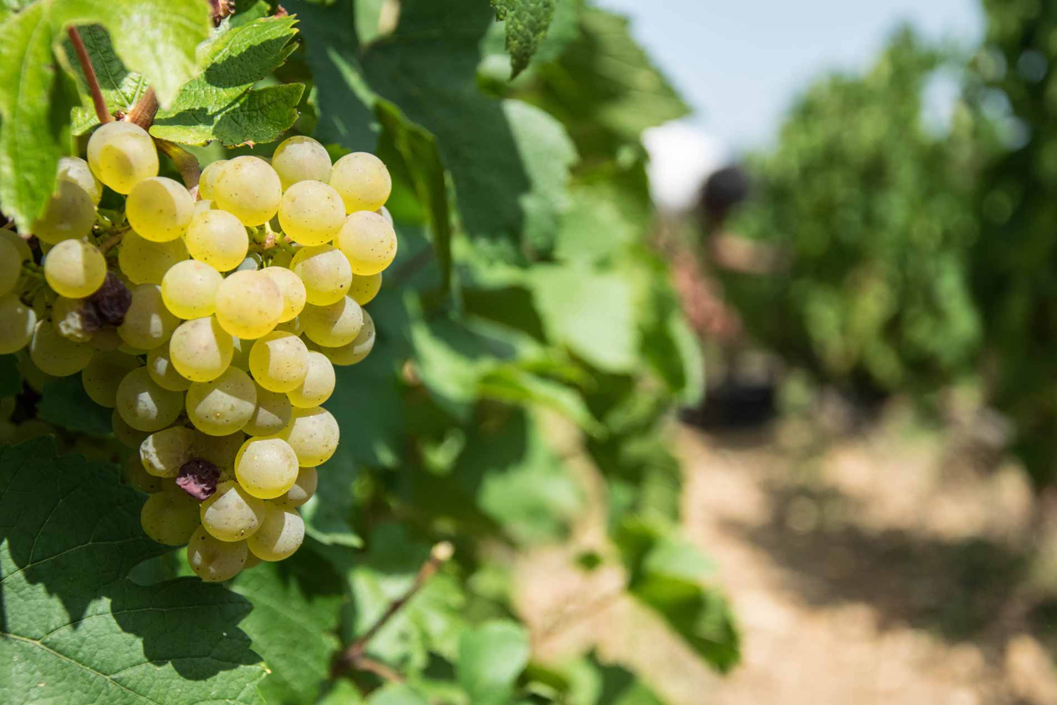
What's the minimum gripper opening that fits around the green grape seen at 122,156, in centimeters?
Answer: That'd be about 1.4 centimeters.
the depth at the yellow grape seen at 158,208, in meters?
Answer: 0.252 meters, roughly.
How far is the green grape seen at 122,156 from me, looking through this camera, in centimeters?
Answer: Close to 25.2 centimeters.
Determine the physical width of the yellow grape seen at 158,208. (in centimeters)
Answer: My estimate is 1.4 centimeters.
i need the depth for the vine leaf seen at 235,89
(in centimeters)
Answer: Depth: 27.4 centimeters.
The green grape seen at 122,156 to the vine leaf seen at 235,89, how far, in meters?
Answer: ~0.033 meters
